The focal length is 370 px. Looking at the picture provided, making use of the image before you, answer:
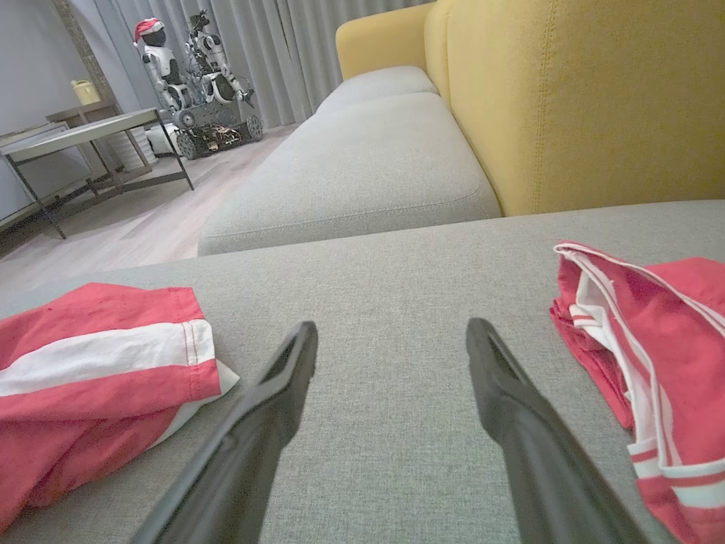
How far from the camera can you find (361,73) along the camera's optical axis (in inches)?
107.90

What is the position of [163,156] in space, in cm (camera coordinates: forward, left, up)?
(353.7, 178.9, 103.3)

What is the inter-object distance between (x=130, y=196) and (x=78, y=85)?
95.5 cm

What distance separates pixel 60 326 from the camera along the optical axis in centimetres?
26.5

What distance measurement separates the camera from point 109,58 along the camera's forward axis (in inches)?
133.55

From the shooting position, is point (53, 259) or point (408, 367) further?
point (53, 259)

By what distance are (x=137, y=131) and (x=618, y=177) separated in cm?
361.0

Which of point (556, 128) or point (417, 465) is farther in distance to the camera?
point (556, 128)

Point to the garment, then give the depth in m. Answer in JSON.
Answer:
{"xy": [45, 386], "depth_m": 0.231}

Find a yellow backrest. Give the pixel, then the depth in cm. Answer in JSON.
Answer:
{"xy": [605, 97], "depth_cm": 45.4}

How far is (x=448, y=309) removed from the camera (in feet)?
0.96

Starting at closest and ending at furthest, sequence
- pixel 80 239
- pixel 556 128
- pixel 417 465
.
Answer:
1. pixel 417 465
2. pixel 556 128
3. pixel 80 239

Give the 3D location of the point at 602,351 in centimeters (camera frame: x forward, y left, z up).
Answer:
(21.6, -14.8, -4.9)

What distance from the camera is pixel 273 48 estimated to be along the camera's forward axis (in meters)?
3.47

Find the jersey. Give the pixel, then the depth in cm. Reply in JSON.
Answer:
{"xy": [717, 363], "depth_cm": 17.6}

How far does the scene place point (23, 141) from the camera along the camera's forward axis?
2.22 m

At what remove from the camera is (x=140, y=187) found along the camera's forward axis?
97.11 inches

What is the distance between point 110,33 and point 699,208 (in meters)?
4.50

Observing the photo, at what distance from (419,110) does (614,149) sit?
0.74 metres

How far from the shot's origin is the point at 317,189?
70.3 cm
